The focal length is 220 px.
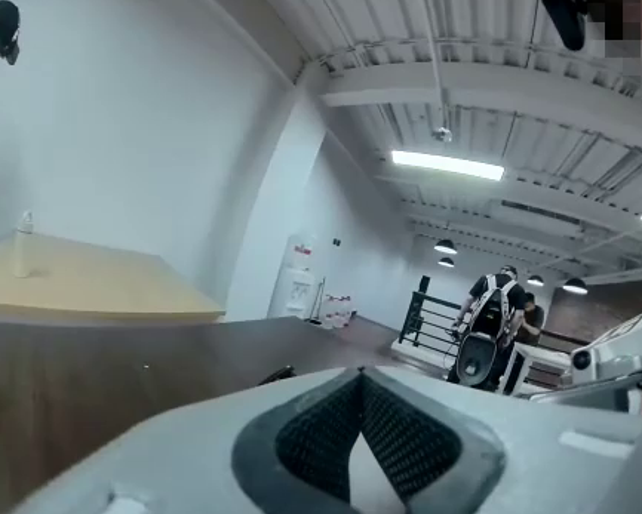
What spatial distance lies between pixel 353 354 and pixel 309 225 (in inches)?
83.92

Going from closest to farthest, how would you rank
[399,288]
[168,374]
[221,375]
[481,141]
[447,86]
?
[168,374], [221,375], [447,86], [481,141], [399,288]

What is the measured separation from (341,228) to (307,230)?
76.4 cm

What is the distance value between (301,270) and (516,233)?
163.12 inches

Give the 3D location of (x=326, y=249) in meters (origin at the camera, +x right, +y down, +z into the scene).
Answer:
(0.081, -0.107, 3.215)

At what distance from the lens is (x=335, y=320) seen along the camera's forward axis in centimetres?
355.6

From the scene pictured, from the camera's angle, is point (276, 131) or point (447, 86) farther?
point (276, 131)

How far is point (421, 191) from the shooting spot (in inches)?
157.53

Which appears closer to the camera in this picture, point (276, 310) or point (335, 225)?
point (276, 310)

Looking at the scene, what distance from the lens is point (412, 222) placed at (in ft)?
16.22

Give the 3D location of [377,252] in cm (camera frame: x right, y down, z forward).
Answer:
(118.1, -9.8, 462.3)

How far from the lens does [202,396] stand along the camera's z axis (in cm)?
41.1

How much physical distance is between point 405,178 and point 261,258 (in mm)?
2534

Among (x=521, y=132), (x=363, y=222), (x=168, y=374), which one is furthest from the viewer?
(x=363, y=222)

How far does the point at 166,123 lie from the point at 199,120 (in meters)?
0.25

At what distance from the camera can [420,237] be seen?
4.93 meters

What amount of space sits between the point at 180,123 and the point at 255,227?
96.7 cm

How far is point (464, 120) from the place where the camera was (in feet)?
6.11

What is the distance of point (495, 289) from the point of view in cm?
157.2

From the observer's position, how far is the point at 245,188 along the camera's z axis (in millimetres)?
1907

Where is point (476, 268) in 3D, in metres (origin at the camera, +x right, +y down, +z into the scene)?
(3.426, 0.256, 4.232)

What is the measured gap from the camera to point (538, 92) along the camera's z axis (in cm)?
90.4

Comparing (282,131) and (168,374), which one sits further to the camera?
(282,131)
